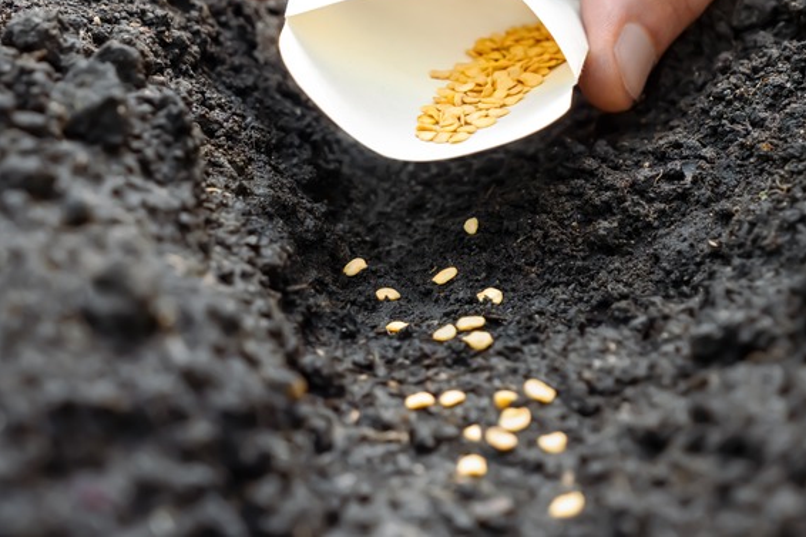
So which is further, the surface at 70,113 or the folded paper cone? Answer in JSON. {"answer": "folded paper cone"}
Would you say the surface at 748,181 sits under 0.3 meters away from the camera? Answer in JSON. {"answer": true}
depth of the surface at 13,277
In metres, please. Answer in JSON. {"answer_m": 0.186}
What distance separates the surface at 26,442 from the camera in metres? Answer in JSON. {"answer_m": 0.177}
